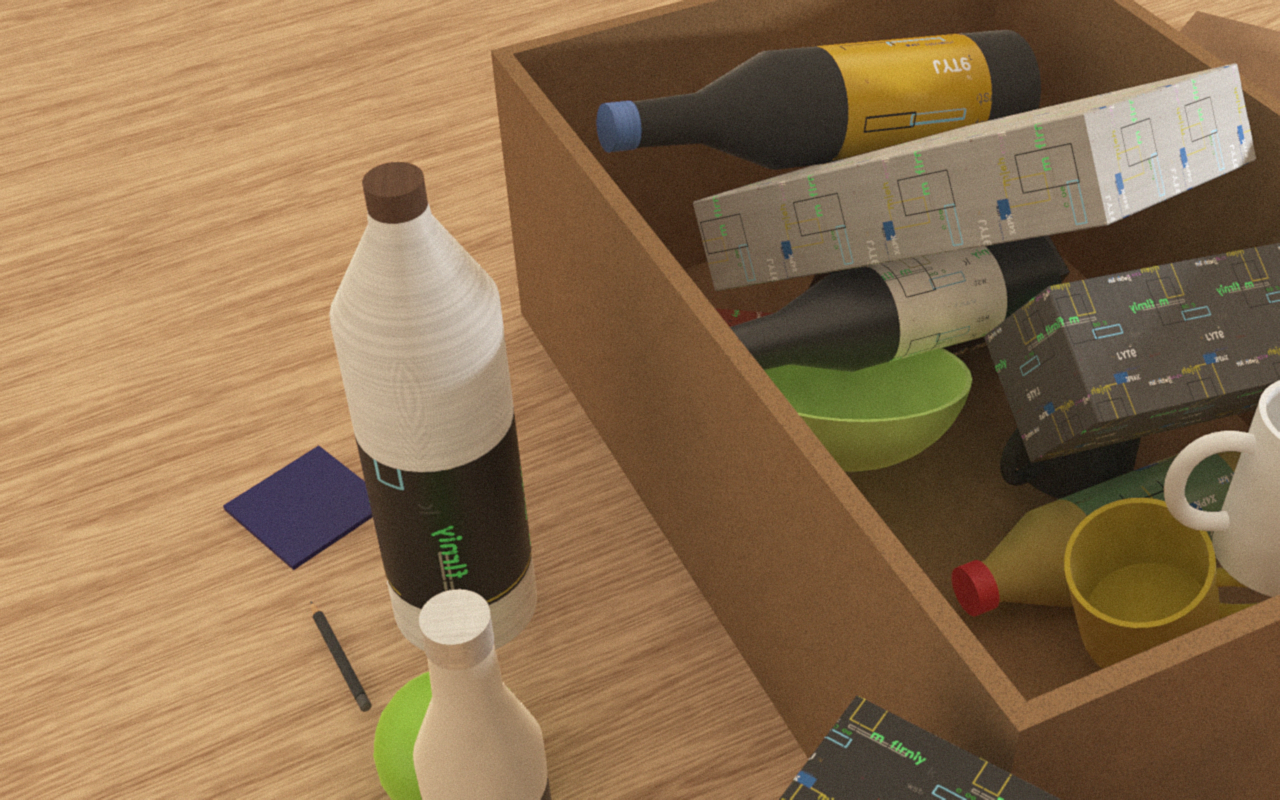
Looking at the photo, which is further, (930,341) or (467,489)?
(930,341)

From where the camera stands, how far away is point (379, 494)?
881 millimetres

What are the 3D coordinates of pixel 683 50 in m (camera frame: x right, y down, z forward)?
(0.030, -0.239, 1.100)

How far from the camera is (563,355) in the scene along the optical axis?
111.9 centimetres

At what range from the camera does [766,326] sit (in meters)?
0.94

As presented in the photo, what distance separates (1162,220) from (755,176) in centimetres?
29.2

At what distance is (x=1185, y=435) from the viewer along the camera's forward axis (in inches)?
42.00

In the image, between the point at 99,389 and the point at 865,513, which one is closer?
the point at 865,513

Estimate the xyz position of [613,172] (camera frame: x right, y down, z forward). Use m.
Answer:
(-0.019, -0.161, 1.138)

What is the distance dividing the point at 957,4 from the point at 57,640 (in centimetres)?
75.6

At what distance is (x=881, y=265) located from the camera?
0.97 m

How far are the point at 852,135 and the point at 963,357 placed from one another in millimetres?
197

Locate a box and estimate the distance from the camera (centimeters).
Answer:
[983, 182], 86.0 centimeters

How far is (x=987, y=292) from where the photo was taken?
0.97 metres

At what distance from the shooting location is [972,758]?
0.63m

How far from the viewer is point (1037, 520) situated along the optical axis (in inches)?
36.97

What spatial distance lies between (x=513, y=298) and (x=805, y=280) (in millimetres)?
219
